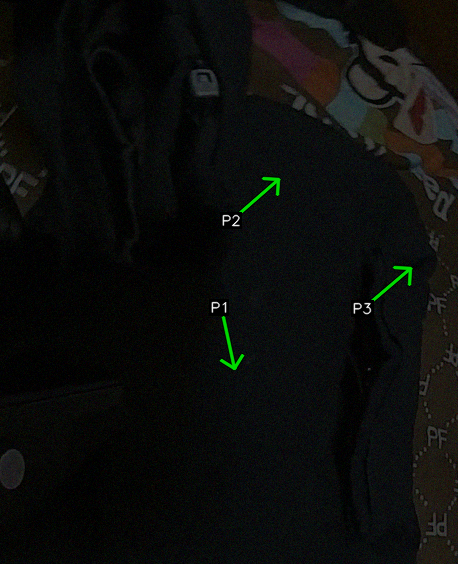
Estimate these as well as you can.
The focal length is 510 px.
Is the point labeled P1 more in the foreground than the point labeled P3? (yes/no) yes
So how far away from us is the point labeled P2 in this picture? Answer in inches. 15.6 inches
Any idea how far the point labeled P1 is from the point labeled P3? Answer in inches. 10.3 inches
